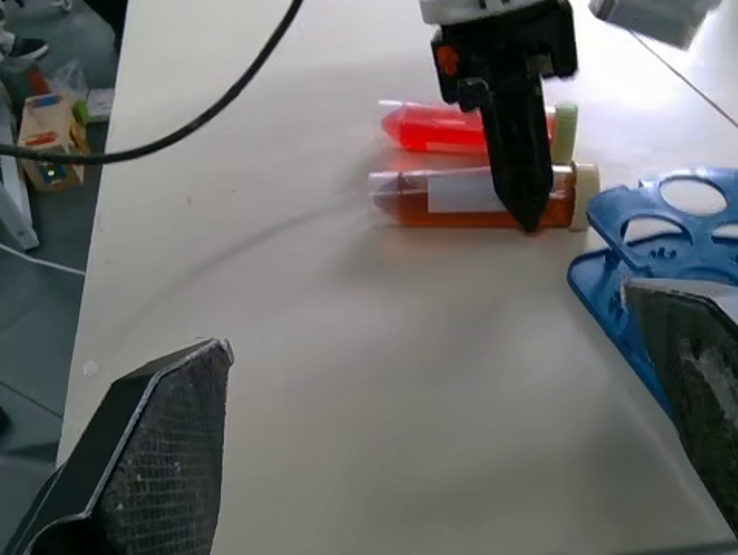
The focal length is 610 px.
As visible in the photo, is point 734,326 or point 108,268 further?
point 108,268

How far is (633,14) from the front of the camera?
23.5 cm

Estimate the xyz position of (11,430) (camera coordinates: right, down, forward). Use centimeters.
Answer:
(-66.2, 28.3, 111.1)

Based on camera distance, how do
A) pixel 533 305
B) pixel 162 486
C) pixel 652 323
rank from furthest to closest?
pixel 533 305, pixel 652 323, pixel 162 486

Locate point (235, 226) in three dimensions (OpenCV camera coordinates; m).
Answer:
(-0.069, -0.026, 0.321)

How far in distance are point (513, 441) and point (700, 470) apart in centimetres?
15.7

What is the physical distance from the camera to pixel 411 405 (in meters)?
0.244

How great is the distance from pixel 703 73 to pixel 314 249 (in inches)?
11.98

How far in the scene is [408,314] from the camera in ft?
0.916

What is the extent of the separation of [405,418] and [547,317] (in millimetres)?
87

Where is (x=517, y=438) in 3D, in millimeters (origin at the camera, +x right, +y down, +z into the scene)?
(58, 63, 234)

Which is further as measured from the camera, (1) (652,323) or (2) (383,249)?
(2) (383,249)

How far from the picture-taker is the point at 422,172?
0.307 meters

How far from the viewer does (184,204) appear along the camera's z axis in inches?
13.14

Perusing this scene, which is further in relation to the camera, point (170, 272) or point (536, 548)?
point (170, 272)

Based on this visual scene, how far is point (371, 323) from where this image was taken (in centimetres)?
27.5

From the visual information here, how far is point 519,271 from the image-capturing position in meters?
0.300

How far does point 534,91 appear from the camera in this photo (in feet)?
0.846

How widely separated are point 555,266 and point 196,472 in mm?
250

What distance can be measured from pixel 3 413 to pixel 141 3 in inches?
36.14

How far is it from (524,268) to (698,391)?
224 mm

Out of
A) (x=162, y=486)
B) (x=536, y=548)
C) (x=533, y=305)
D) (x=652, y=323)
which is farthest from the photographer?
(x=533, y=305)

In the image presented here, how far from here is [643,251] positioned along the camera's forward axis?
0.243 meters
